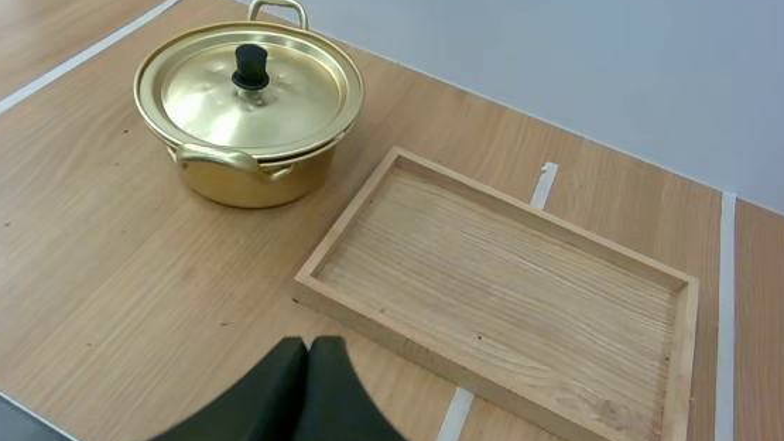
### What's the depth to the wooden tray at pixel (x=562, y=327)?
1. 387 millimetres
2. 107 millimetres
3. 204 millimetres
1

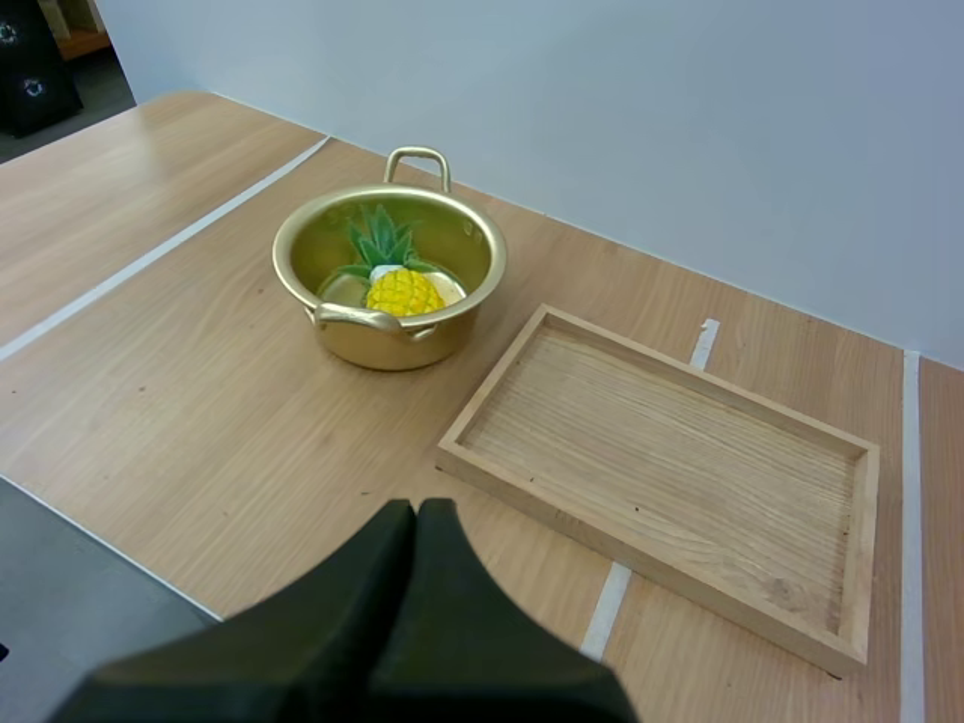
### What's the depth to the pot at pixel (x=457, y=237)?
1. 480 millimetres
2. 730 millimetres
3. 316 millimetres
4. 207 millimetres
1

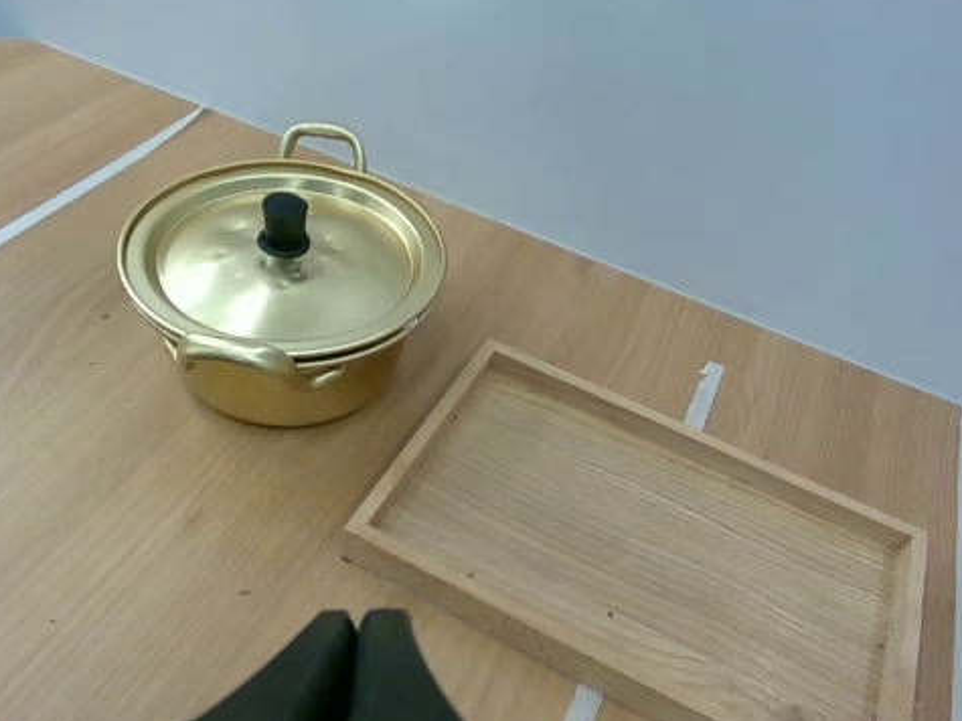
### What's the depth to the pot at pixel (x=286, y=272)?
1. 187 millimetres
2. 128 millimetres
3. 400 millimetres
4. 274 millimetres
3

